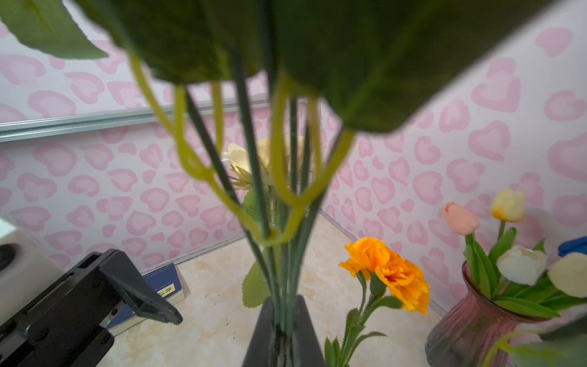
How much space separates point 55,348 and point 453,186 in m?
0.605

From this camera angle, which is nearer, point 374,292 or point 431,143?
point 374,292

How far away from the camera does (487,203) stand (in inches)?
17.03

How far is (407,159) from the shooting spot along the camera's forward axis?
544 millimetres

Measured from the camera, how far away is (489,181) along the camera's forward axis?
42.2 centimetres

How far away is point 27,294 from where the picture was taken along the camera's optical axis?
15.5 centimetres

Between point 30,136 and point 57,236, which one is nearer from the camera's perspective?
point 30,136

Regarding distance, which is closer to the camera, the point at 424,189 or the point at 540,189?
the point at 540,189

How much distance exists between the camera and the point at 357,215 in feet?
2.398

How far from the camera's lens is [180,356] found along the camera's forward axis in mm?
438

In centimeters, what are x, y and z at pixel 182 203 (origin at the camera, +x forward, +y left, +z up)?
(66.8, 34.1, -5.8)

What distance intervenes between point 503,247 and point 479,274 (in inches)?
1.91

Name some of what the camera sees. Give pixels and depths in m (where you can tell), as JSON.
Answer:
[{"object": "pink ribbed glass vase", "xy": [466, 330]}, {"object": "orange bloom", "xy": [390, 271], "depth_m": 0.190}]

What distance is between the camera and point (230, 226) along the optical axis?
789 millimetres

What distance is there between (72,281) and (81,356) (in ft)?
0.187

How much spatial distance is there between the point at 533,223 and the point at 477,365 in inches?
9.13

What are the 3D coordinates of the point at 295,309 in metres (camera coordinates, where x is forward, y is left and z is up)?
(0.084, 0.000, -0.044)

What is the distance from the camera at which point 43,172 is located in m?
0.474
